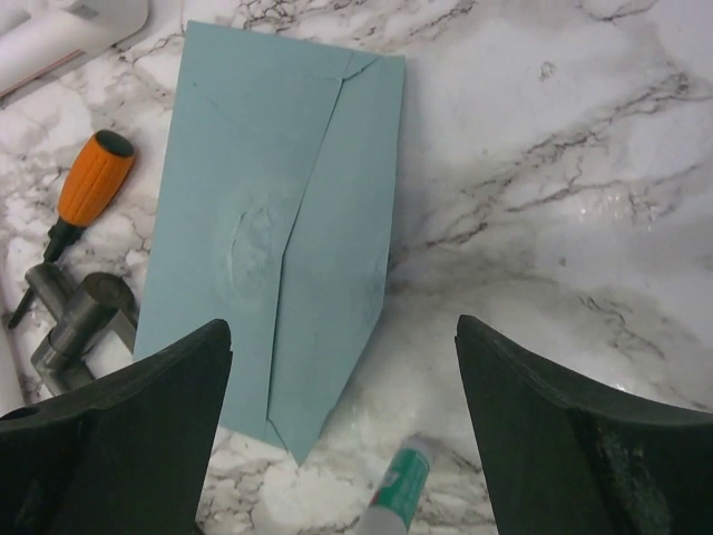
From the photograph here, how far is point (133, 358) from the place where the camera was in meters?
0.268

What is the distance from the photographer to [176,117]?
0.840ft

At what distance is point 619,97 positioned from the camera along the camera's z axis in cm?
18.2

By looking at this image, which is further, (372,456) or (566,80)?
(372,456)

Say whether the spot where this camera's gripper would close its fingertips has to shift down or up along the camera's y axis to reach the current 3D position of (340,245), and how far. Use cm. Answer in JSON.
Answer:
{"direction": "up", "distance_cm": 3.3}

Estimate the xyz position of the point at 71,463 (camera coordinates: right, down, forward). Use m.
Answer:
(-0.044, 0.030, 0.066)

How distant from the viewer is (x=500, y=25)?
0.637 feet

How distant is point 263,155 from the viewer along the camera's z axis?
0.792ft

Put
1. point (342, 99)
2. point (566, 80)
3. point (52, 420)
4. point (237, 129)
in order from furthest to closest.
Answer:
1. point (237, 129)
2. point (342, 99)
3. point (566, 80)
4. point (52, 420)

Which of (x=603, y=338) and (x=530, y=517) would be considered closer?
(x=530, y=517)

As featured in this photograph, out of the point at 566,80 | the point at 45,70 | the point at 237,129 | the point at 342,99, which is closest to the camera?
the point at 566,80

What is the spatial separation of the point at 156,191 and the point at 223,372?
177 millimetres

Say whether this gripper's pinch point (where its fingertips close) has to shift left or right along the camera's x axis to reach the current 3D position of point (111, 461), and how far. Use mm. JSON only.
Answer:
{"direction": "left", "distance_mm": 38}

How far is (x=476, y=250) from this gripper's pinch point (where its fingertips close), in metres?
0.091

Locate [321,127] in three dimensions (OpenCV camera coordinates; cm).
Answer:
(-2.0, -7.5, 22.8)

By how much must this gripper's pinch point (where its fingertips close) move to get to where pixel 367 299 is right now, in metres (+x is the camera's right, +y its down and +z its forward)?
(0.010, -0.004, 0.082)

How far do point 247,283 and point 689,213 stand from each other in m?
0.218

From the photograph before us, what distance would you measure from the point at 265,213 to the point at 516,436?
0.189 m

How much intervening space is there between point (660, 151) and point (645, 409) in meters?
0.154

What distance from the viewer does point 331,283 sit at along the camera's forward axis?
23.7 cm

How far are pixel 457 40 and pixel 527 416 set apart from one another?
0.587 ft

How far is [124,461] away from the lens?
3.17 inches

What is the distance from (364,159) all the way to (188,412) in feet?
0.501

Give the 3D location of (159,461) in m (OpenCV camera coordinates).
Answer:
(-0.044, 0.042, 0.094)

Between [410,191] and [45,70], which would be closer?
[410,191]

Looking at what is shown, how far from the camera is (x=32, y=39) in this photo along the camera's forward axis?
10.01 inches

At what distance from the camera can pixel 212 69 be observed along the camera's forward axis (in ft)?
0.804
